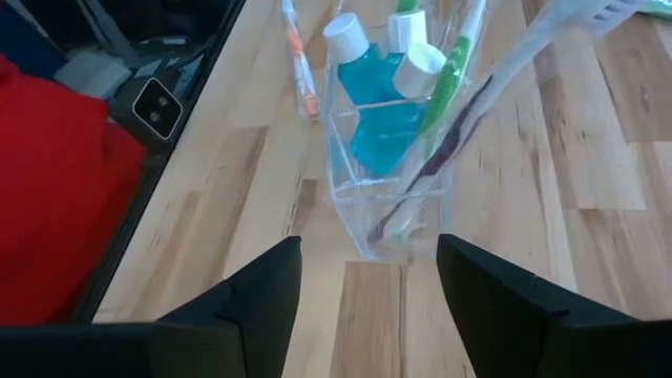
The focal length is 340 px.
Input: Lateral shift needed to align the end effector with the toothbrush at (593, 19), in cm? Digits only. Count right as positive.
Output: +5.6
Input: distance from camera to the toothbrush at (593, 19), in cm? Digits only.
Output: 8.9
